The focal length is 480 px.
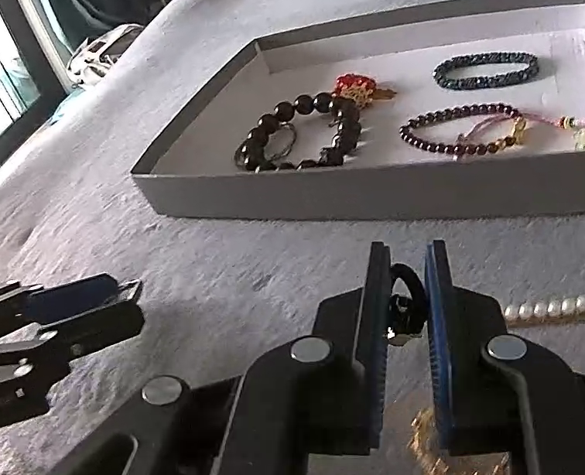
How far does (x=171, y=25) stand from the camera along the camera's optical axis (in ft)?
2.138

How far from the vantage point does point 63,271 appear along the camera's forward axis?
326mm

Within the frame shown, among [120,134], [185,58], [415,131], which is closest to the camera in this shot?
[415,131]

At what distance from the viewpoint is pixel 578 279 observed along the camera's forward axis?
16.4cm

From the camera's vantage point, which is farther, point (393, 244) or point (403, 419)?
point (393, 244)

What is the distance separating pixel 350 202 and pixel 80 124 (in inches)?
16.05

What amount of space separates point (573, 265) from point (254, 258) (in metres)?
0.157

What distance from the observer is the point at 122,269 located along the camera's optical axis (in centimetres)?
29.7

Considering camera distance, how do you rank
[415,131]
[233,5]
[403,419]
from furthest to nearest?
[233,5], [415,131], [403,419]

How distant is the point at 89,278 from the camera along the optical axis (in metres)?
0.251

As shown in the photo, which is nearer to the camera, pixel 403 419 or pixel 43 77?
pixel 403 419

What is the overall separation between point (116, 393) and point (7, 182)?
37.3 centimetres

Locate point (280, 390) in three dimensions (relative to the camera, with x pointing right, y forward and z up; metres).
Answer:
(-0.003, 0.074, -0.024)

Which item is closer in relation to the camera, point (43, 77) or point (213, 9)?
point (213, 9)

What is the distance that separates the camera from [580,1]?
257 mm

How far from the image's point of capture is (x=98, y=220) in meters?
0.357

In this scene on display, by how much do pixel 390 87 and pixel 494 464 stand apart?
259 millimetres

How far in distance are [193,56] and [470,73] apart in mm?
372

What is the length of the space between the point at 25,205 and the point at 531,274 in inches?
17.60

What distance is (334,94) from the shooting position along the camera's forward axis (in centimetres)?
33.1

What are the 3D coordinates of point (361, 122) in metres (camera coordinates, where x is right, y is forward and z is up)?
(0.045, 0.302, 0.075)

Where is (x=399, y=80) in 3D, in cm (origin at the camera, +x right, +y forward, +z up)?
(7.5, 31.9, 11.1)

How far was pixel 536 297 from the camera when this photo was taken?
0.552 ft
